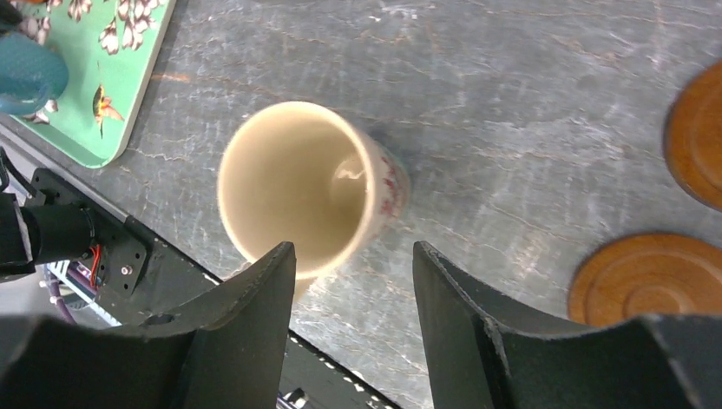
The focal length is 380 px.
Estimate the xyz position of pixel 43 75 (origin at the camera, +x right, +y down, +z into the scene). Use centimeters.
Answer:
(-34.9, -14.2, 40.6)

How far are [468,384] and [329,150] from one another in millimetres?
226

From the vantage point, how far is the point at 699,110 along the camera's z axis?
243 millimetres

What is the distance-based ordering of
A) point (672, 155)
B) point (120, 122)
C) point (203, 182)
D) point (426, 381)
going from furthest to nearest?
point (120, 122) > point (203, 182) > point (426, 381) > point (672, 155)

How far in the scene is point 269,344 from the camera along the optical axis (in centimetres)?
10.4

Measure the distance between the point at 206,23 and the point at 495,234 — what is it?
0.34 m

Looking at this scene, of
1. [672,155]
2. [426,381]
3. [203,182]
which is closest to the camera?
[672,155]

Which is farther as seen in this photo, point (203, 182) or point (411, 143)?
point (203, 182)

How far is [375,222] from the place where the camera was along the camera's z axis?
20.0 cm

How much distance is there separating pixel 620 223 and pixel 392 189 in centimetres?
17.4

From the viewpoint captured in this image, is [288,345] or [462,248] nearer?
[462,248]

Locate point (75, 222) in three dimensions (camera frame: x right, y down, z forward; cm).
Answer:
(-31.0, 2.0, 40.0)

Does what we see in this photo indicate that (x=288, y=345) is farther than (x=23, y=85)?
No

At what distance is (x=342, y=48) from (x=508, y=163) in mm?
172

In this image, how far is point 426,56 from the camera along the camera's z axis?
0.30 metres

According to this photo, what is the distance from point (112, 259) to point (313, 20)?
33.7 cm

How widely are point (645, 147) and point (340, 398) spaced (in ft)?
1.05

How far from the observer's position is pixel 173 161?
15.48 inches

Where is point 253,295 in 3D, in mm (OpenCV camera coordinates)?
(-26, 22, 90)

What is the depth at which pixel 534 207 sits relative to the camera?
285 millimetres

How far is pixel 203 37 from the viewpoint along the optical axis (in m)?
0.37

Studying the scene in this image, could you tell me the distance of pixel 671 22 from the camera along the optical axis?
0.25 m

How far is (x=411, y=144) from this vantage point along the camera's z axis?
0.31 m
